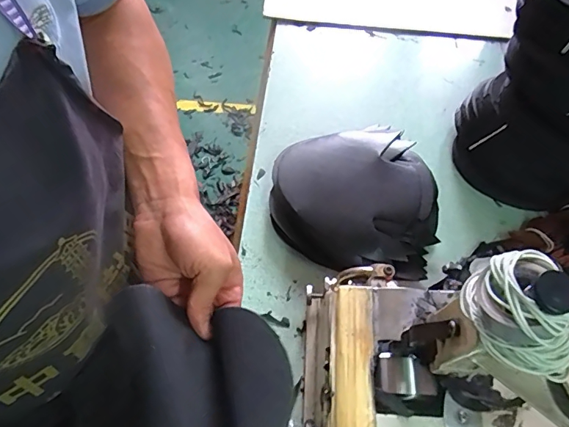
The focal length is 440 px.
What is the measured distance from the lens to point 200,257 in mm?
331

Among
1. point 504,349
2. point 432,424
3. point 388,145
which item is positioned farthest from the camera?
point 388,145

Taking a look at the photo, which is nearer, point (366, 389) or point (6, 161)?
point (6, 161)

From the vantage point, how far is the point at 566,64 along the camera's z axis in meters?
0.48

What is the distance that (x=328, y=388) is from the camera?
1.419ft

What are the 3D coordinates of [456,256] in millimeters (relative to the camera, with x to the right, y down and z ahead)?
(244, 61, 621)

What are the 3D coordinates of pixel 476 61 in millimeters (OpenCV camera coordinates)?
(337, -265, 766)

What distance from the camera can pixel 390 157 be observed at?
2.078 ft

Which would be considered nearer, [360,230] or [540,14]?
[540,14]

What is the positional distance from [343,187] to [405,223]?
0.312 ft

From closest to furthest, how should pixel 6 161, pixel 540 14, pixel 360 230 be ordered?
1. pixel 6 161
2. pixel 540 14
3. pixel 360 230

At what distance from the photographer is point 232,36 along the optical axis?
5.969 ft

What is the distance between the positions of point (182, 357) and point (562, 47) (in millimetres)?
490

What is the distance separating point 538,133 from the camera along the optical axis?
1.812 ft

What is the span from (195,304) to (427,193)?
382 mm

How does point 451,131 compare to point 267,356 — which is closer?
point 267,356

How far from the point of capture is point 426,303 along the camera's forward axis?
44.6cm

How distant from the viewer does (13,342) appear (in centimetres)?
26.6

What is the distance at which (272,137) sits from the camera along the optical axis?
698 mm

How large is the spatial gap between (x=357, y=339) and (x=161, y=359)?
0.653ft

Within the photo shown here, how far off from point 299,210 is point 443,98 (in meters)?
0.34

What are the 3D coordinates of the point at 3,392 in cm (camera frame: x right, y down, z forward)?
(-18.4, 11.7, 29.8)

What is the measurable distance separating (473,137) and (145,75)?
46.9 centimetres
